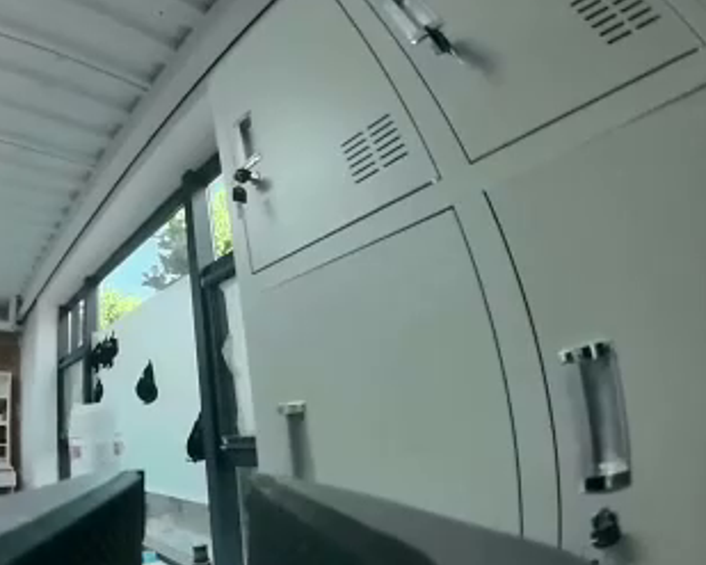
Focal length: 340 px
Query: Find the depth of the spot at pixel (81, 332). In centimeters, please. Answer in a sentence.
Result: Seen from the camera, the spot at pixel (81, 332) lies at a depth of 246.1 cm.
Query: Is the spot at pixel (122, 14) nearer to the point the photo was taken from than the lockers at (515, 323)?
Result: no
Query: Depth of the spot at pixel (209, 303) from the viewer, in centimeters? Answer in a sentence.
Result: The estimated depth of the spot at pixel (209, 303) from the camera is 150.3 cm.
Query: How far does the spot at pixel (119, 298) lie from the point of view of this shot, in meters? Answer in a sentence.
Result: Along the camera's viewing axis, the spot at pixel (119, 298) is 2.135 m out.
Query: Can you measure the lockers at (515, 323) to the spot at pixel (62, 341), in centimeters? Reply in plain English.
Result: Straight-line distance, the lockers at (515, 323) to the spot at pixel (62, 341): 388.5 cm.
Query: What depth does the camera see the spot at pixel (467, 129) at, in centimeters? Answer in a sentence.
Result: The camera sees the spot at pixel (467, 129) at a depth of 34.8 cm.
